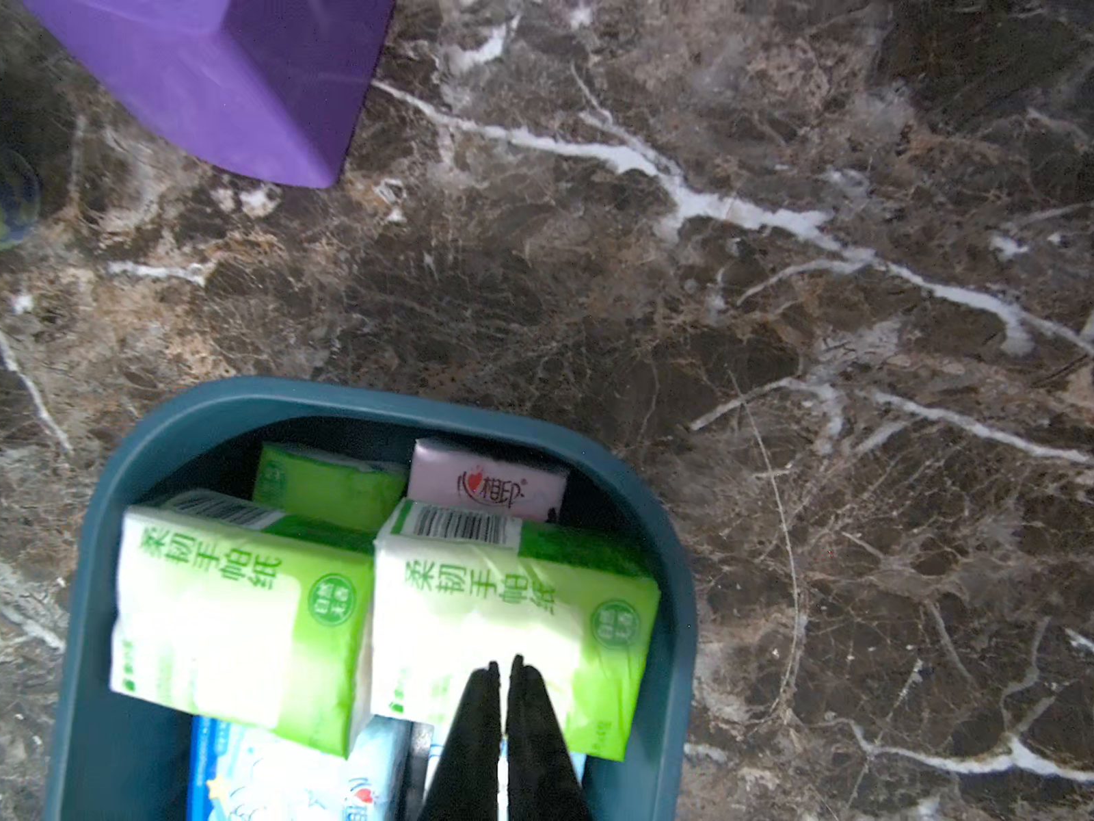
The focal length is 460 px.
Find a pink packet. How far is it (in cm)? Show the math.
Pixel: (457, 477)
Endpoints: (411, 467), (562, 493)
Size in pixels = sqrt((562 - 411)**2 + (493 - 467)**2) = 153 px
Real size ~ 4.9 cm
Distance = focal length * real size / size in pixels = 460 * 4.9 / 153 = 14.7 cm
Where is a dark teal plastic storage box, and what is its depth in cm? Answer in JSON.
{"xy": [119, 767], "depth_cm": 13.8}
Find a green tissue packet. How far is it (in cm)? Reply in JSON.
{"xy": [347, 491], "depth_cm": 15.1}
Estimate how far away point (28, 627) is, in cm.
19.6
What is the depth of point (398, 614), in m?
0.121
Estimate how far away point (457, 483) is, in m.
0.148
